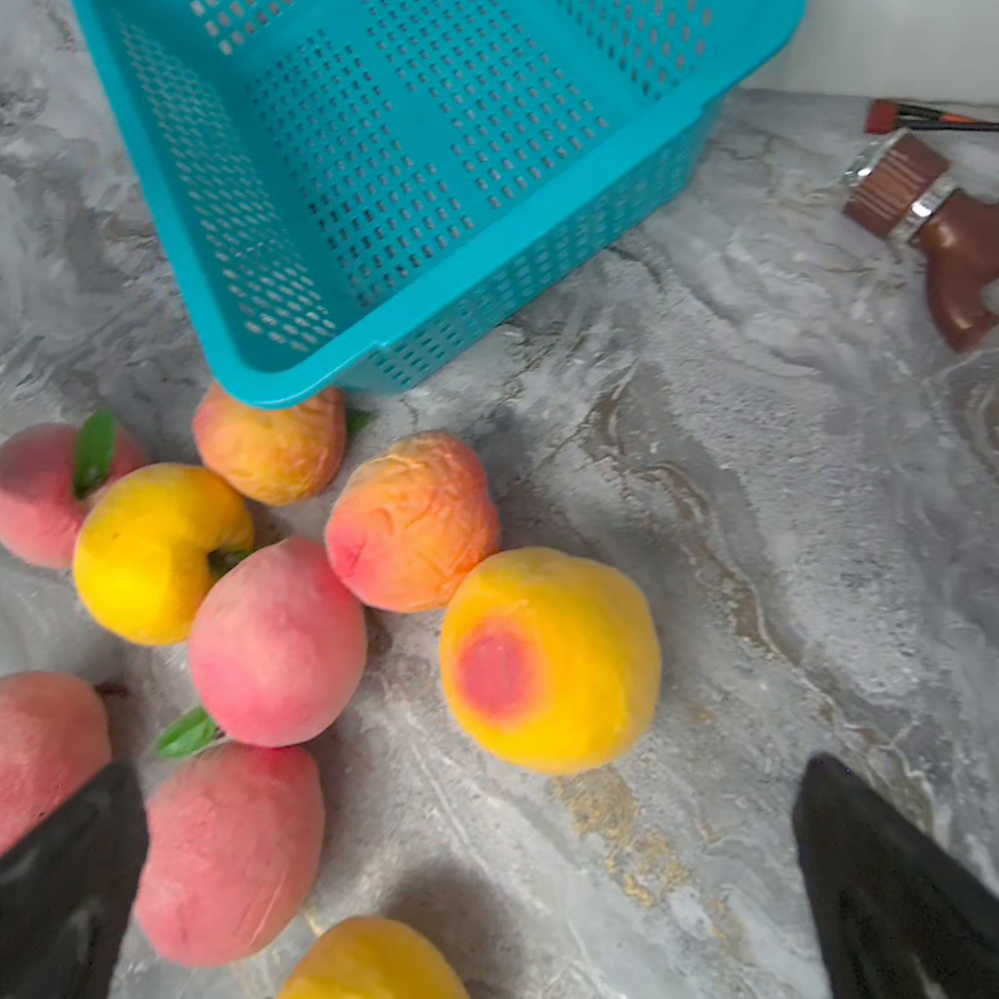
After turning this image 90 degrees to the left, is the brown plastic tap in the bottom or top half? Top
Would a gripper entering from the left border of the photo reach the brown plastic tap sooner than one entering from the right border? No
